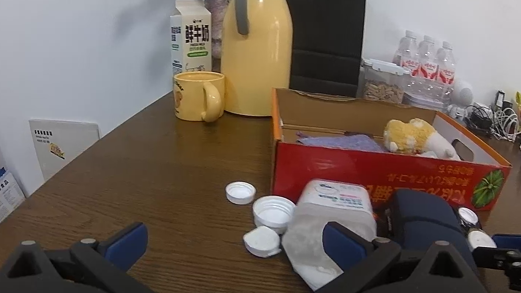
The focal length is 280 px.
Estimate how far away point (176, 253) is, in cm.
21.8
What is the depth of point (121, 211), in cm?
26.3
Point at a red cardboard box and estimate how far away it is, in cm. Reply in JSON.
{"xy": [472, 182], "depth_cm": 23.8}
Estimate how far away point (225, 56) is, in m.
0.51
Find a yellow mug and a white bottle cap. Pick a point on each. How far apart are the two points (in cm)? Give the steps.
Yellow mug: pixel (199, 92), depth ~ 46.7 cm
White bottle cap: pixel (238, 192), depth ~ 28.8 cm
Offset across the image ~ 16.3 cm
Depth offset = 46.7 - 28.8 = 17.9 cm
Total distance = sqrt(offset across the image**2 + depth offset**2) = sqrt(16.3**2 + 17.9**2) = 24.2 cm
